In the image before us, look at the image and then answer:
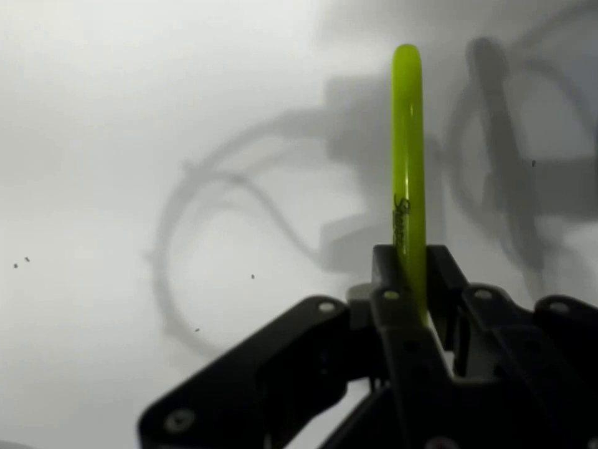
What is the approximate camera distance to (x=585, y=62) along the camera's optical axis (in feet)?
0.705

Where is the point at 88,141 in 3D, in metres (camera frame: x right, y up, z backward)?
(-0.115, 0.045, -0.259)

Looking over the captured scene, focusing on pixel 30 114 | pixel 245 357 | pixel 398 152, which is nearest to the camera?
pixel 245 357

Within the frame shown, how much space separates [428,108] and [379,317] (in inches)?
5.85

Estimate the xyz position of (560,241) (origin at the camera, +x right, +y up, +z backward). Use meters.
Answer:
(0.146, -0.009, -0.247)

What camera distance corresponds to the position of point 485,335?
104mm

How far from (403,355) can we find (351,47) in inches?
6.84

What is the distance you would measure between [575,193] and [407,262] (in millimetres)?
142

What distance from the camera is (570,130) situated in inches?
8.91

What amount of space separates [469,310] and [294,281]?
0.163m

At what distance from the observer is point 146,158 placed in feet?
0.847

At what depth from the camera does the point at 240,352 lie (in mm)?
103

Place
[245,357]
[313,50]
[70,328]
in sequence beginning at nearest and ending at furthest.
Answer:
[245,357], [313,50], [70,328]

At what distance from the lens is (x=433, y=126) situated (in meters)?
0.233

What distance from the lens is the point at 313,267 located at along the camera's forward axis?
27.0 cm

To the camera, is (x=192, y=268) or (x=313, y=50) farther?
(x=192, y=268)

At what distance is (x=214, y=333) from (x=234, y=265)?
51 millimetres

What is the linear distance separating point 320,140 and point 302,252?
0.217ft

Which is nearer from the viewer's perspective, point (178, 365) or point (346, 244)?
point (346, 244)

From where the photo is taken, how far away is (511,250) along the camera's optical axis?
0.252 meters

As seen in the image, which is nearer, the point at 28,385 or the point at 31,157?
the point at 31,157

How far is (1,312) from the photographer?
1.010ft

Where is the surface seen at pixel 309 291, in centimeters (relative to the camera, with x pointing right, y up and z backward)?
(0.7, -4.1, -27.6)
